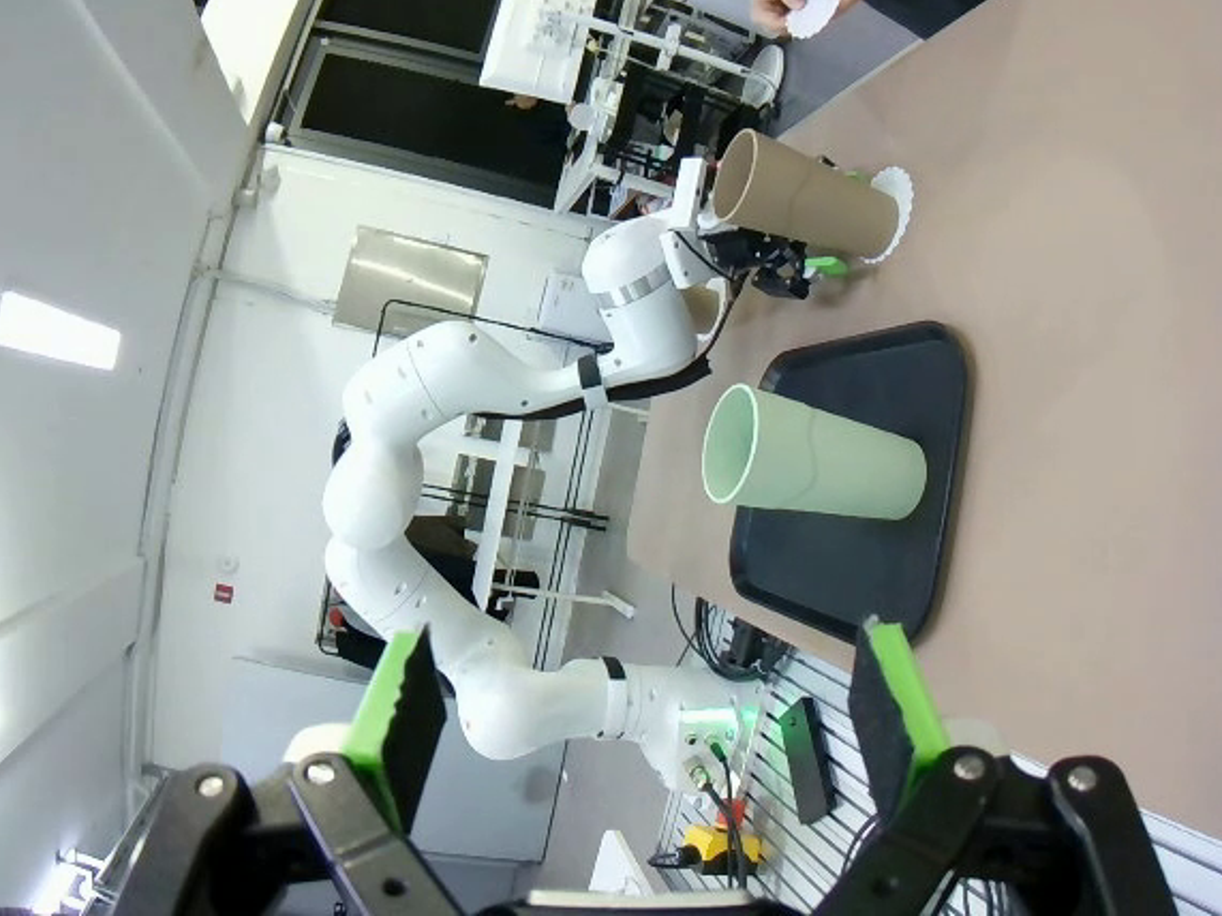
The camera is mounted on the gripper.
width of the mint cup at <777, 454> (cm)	7
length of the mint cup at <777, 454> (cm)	17
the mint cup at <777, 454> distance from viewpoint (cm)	51
